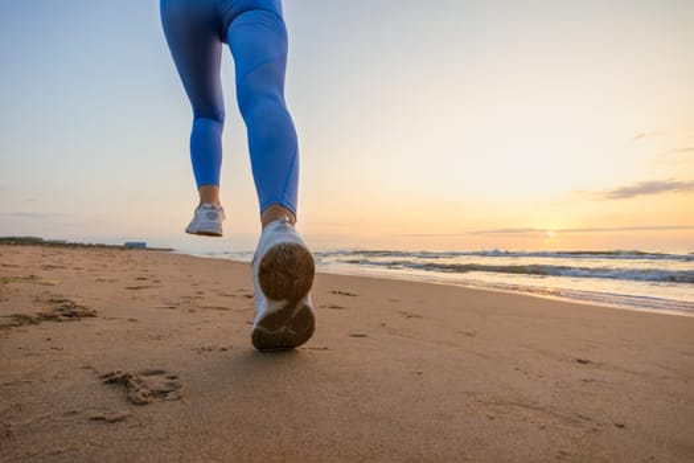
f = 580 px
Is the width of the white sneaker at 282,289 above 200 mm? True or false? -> false
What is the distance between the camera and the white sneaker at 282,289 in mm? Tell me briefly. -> Depth: 869 mm.
